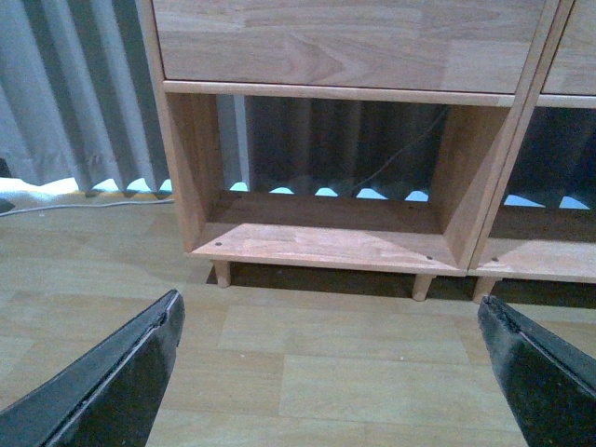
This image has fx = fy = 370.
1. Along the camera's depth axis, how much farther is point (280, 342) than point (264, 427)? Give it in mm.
~137 millimetres
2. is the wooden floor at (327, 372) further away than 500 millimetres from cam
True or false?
true
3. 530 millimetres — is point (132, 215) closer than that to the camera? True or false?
false
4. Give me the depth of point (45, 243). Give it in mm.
~959 millimetres
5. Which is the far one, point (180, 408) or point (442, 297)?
point (442, 297)
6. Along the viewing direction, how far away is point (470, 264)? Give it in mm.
~766 millimetres
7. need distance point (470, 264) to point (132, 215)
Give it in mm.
~883 millimetres
